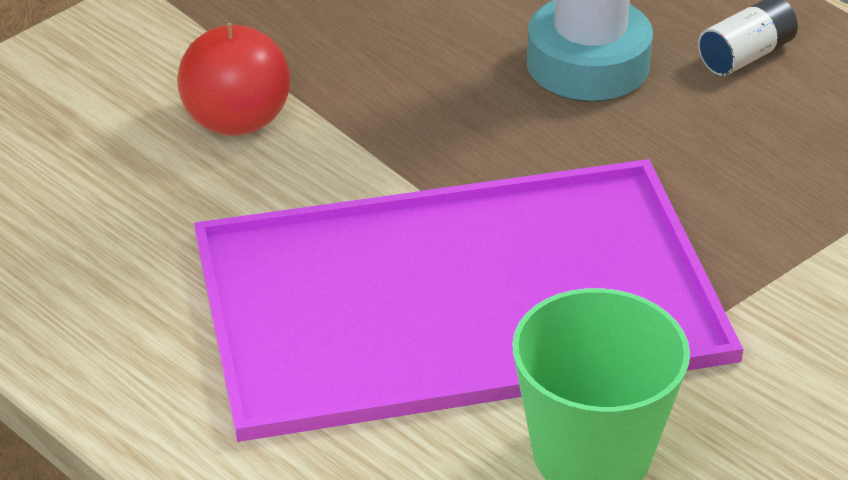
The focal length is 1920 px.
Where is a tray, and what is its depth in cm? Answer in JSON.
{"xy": [434, 291], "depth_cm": 110.0}
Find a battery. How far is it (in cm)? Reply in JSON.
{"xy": [747, 36], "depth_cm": 124.9}
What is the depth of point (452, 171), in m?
1.19
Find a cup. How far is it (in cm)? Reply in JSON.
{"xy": [598, 370], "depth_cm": 101.5}
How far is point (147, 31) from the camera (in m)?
1.30
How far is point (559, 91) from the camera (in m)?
1.24
